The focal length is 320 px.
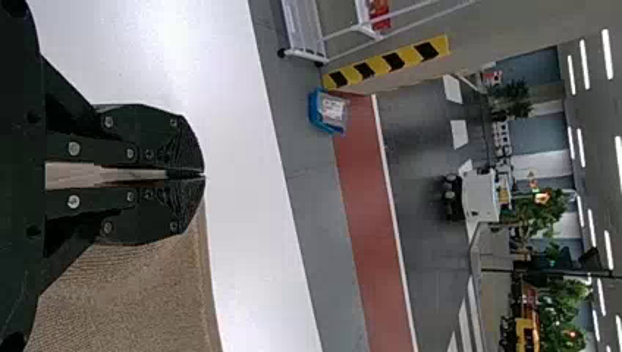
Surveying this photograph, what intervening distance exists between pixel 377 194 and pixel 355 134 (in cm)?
56.7

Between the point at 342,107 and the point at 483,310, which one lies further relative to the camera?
the point at 483,310

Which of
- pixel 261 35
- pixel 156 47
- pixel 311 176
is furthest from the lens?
pixel 311 176

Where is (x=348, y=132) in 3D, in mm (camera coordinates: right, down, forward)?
(275, -310, 2350)

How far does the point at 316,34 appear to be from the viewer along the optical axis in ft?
6.475

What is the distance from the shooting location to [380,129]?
2.915 m

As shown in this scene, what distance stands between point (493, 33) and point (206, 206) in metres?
1.772

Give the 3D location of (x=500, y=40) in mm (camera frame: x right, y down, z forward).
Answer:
(1012, -717, 1677)

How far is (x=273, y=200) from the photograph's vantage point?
38.7 cm

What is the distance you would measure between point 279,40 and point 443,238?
3.706 m

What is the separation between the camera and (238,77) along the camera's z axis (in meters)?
0.360

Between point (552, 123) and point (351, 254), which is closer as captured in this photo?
point (351, 254)

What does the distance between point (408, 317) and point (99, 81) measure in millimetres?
3206

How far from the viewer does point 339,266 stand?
6.605 feet

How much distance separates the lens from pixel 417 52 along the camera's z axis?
1.764 m

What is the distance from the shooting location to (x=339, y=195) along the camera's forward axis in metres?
2.124

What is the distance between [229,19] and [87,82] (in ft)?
0.596

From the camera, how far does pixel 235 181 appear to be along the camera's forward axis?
341 mm

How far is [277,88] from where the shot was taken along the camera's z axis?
170.9 centimetres

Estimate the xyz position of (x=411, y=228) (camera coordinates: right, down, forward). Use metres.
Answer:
(1.042, 0.555, 3.296)

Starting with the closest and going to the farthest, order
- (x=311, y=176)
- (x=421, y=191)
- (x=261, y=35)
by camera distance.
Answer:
1. (x=261, y=35)
2. (x=311, y=176)
3. (x=421, y=191)

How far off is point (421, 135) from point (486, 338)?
4550 millimetres

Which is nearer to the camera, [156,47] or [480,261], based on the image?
[156,47]
